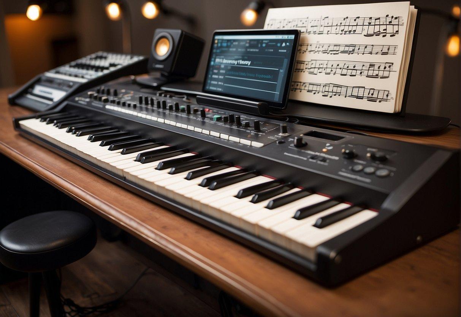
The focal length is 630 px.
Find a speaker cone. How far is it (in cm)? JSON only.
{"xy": [162, 46], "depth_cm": 163.8}
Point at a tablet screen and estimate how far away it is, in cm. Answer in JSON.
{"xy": [252, 65], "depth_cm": 129.5}
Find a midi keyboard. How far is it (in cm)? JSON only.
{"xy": [259, 177], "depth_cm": 105.6}
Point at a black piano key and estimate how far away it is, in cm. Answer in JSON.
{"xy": [315, 208], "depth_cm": 93.3}
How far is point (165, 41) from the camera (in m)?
1.628
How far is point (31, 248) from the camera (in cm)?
124.9
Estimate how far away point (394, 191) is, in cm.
89.9
